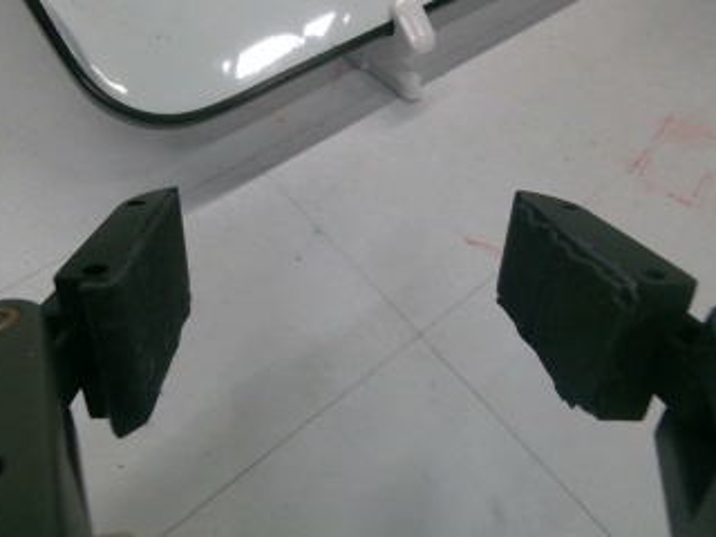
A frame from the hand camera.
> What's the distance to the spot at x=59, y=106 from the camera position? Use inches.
7.6 inches.
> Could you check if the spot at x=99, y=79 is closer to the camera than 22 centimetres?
Yep.
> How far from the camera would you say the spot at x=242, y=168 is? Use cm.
18.2 centimetres.
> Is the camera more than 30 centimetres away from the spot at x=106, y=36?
Nope.
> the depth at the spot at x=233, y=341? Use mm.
145 millimetres.
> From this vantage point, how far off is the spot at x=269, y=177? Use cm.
18.1 centimetres.
